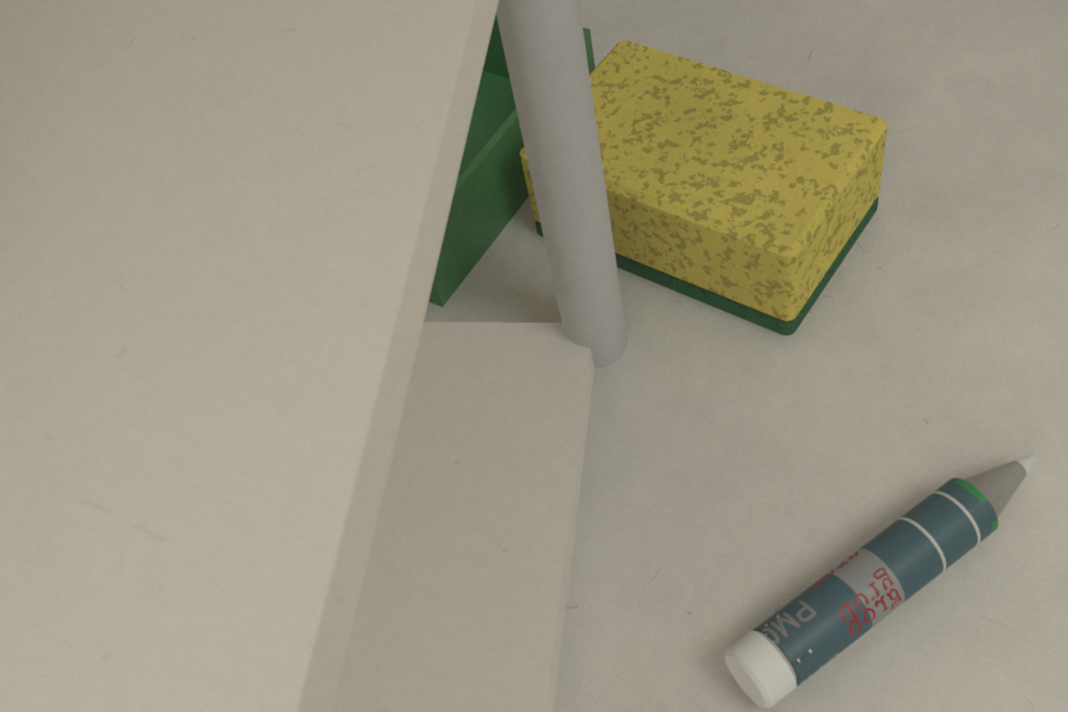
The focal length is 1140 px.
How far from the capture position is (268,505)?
0.14 metres

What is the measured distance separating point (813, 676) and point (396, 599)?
0.342ft

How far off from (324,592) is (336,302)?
44mm

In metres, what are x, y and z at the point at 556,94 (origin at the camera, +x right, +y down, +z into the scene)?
(0.005, -0.058, 0.256)

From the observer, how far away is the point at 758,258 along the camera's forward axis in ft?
1.03

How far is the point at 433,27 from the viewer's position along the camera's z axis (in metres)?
0.19

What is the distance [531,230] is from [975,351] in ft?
0.47

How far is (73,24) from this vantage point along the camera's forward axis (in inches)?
8.29

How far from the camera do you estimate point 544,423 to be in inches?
12.46

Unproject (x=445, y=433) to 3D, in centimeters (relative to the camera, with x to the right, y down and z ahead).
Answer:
(-2.5, 2.2, 31.9)

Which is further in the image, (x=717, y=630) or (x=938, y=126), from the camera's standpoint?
(x=938, y=126)

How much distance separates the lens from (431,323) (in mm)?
344

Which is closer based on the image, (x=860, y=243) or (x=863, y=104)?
(x=860, y=243)

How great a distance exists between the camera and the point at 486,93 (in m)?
0.41

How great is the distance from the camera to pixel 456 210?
348 mm

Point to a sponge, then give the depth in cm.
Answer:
(729, 183), 32.3 cm

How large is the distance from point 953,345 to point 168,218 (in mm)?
230

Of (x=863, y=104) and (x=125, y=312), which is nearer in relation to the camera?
(x=125, y=312)
